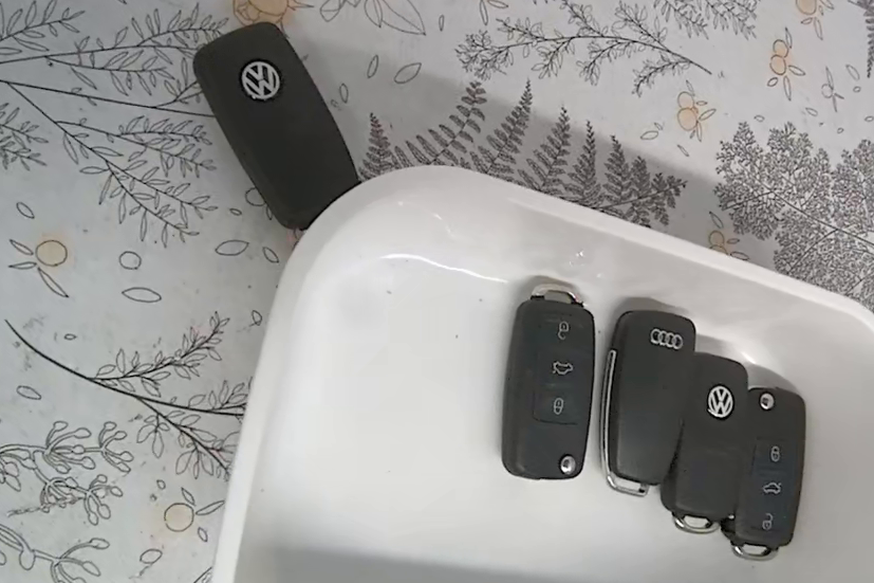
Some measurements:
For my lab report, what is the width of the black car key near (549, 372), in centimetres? 3.5
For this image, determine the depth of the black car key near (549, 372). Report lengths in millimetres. 270
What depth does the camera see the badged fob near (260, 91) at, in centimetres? 23.9
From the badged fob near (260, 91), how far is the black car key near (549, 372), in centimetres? 13.8
